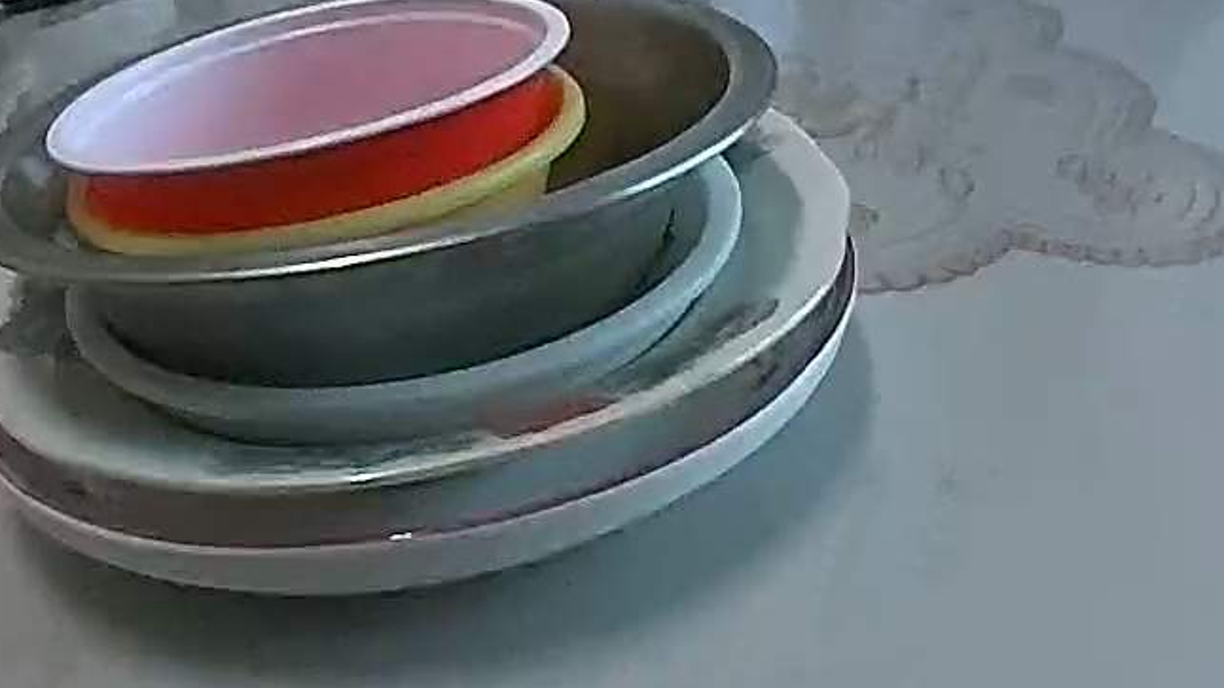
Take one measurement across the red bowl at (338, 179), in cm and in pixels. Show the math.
Actual size ≈ 9.0 cm
Edge pixels: (103, 222), (556, 117)
Size in pixels = sqrt((556 - 103)^2 + (222 - 117)^2) = 465 px
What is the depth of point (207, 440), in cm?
20.6
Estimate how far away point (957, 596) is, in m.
0.19
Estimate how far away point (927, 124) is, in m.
0.36
